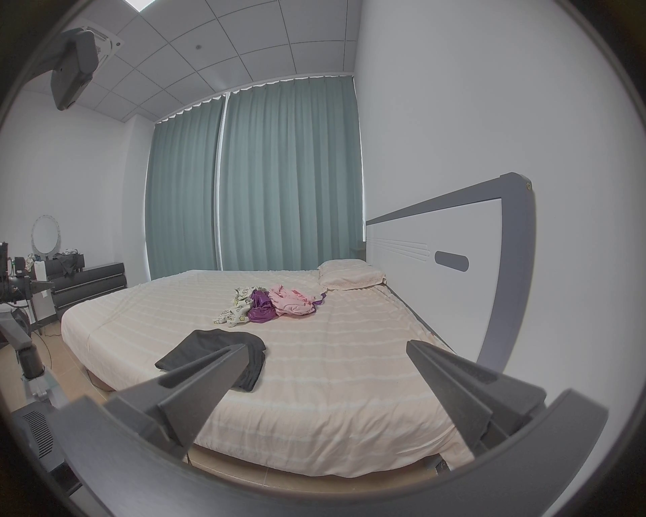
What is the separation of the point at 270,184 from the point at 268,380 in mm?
1997

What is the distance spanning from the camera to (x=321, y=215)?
1956 millimetres

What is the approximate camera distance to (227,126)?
5.922 feet

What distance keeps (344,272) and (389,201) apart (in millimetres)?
526

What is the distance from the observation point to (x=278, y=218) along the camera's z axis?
196.5 cm

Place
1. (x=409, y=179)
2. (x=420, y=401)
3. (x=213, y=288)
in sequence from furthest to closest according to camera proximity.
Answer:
(x=213, y=288), (x=409, y=179), (x=420, y=401)

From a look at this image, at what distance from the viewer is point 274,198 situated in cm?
193.2

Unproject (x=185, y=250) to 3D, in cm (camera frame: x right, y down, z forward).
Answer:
(-191.4, -11.9, 204.7)

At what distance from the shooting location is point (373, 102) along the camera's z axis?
1.062 m

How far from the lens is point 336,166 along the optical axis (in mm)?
1867

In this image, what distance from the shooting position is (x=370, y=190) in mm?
1475

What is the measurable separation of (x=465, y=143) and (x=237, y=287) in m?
1.373

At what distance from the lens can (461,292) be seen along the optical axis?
1.216 feet

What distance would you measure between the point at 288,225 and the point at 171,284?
4.368 feet

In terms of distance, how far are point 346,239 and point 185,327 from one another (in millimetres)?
1743

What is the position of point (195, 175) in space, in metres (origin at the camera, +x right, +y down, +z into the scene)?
(-1.717, -1.132, 1.906)

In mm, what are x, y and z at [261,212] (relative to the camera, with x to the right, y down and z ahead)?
(-723, -552, 1958)

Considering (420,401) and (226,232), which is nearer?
(420,401)

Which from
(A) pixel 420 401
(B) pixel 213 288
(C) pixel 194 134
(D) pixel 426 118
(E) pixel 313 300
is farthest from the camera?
(C) pixel 194 134

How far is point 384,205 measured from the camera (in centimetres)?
110.5

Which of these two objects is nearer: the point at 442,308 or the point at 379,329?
the point at 442,308

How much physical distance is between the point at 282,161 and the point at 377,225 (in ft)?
4.596
